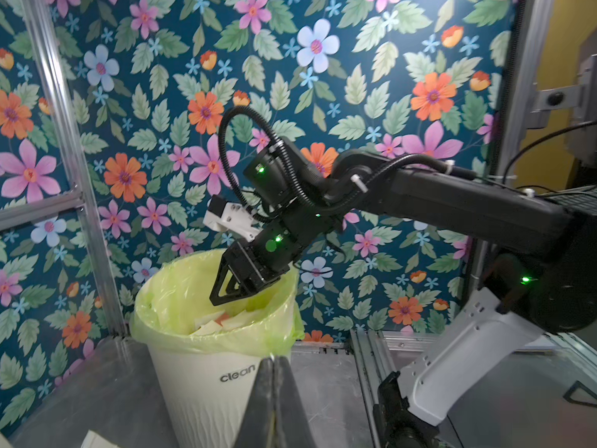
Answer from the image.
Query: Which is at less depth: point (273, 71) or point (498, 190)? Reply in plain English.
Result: In the depth comparison of point (273, 71) and point (498, 190), the closer one is point (498, 190).
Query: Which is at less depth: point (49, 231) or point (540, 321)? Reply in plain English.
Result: In the depth comparison of point (49, 231) and point (540, 321), the closer one is point (540, 321).
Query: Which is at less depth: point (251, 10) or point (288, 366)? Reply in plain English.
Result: In the depth comparison of point (251, 10) and point (288, 366), the closer one is point (288, 366).
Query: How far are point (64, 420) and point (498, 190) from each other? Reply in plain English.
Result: Point (64, 420) and point (498, 190) sit about 86.0 centimeters from each other.
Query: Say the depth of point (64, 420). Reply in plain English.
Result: The z-distance from the camera to point (64, 420) is 51.4 centimeters.
